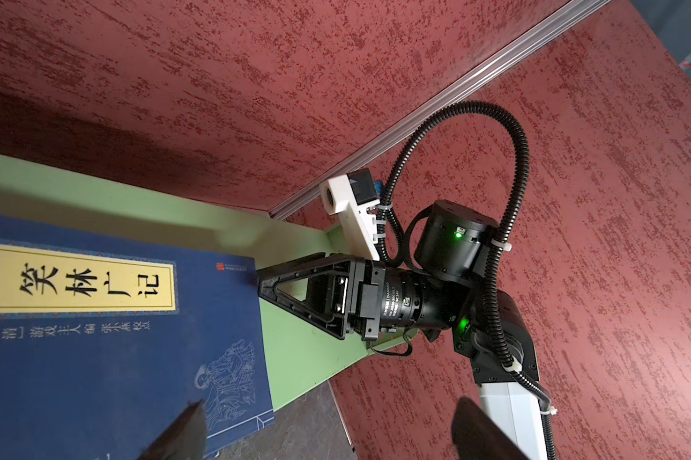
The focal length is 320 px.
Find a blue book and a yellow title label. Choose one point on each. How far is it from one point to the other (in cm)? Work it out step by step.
Blue book: at (76, 333), depth ≈ 15.7 cm
Yellow title label: at (38, 281), depth ≈ 15.2 cm
Difference in the image plane ≈ 2.9 cm
Depth difference = 15.7 − 15.2 = 0.5 cm
Total distance = √(difference in the image plane² + depth difference²) = √(2.9² + 0.5²) = 2.9 cm
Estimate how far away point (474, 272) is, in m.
0.303
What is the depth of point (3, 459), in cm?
12.4
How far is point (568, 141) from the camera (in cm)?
67.2
